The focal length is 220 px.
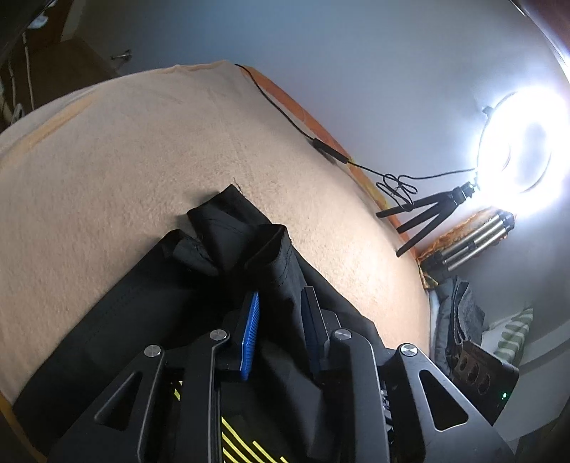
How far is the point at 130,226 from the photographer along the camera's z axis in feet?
0.387

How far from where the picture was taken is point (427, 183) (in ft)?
1.321

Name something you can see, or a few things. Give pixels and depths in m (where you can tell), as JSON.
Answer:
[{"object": "lit ring light", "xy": [520, 150]}, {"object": "folded metal tripod", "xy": [477, 238]}, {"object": "pants", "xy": [228, 249], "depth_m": 0.138}, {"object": "peach blanket", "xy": [124, 160], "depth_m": 0.129}, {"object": "small black tripod", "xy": [427, 213], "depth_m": 0.360}]

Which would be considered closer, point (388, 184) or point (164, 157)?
point (164, 157)

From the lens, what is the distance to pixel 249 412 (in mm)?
104

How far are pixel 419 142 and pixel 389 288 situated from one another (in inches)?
11.91

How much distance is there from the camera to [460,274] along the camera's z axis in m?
0.419

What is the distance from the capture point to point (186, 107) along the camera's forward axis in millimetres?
191

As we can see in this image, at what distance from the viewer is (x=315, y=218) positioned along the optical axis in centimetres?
24.5

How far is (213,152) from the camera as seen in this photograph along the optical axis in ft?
0.623

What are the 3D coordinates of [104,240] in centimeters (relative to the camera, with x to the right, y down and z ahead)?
(-10.8, 0.3, 10.3)

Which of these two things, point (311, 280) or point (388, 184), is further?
point (388, 184)

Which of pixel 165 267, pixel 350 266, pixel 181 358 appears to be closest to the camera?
pixel 181 358

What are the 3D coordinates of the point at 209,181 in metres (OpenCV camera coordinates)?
(-0.060, -0.045, 0.173)

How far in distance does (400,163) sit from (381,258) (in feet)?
0.755

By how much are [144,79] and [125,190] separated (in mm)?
161

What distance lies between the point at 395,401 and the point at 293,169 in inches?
9.92

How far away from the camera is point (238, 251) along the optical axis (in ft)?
0.462
